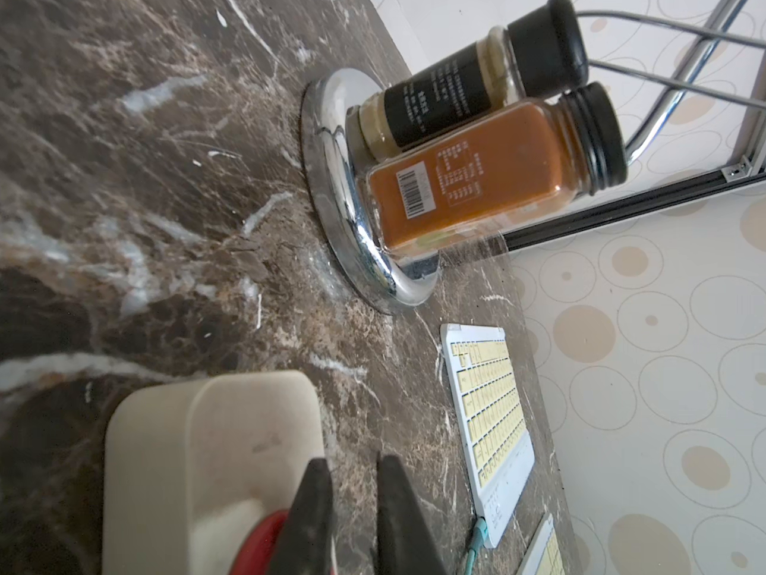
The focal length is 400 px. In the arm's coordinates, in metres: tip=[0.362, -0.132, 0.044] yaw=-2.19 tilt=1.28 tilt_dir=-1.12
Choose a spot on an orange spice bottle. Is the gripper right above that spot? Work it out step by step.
Orange spice bottle: pixel (507, 169)
Where the gripper would land: (222, 482)
Offset right in the image ~ 0.052 m
Offset up in the image ~ 0.107 m
Image right, in the arm's axes = (cos(yaw), sin(yaw)) = (cos(-2.19), sin(-2.19)) = (-0.580, -0.814)
Image up, in the arm's axes = (-sin(yaw), cos(yaw)) = (0.814, -0.580)
Move = offset right * image right + offset up * image up = 0.052 * (-0.580, -0.814) + 0.107 * (0.814, -0.580) = (0.057, -0.104) m
New position = tip + move = (0.362, -0.132) + (0.057, -0.104) = (0.419, -0.236) m
Distance to move = sqrt(0.057**2 + (-0.104)**2) = 0.119 m
Lined up (within 0.02 m)? 0.119 >= 0.02, so no
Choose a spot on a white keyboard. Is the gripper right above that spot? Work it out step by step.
White keyboard: pixel (488, 402)
Where the gripper would land: (222, 482)
Offset right in the image ~ 0.303 m
Offset up in the image ~ 0.068 m
Image right, in the arm's axes = (cos(yaw), sin(yaw)) = (cos(-2.19), sin(-2.19)) = (-0.580, -0.814)
Image up, in the arm's axes = (-sin(yaw), cos(yaw)) = (0.814, -0.580)
Move = offset right * image right + offset up * image up = 0.303 * (-0.580, -0.814) + 0.068 * (0.814, -0.580) = (-0.120, -0.286) m
New position = tip + move = (0.362, -0.132) + (-0.120, -0.286) = (0.242, -0.418) m
Distance to move = sqrt((-0.120)**2 + (-0.286)**2) = 0.310 m
Lined up (within 0.02 m)? 0.310 >= 0.02, so no
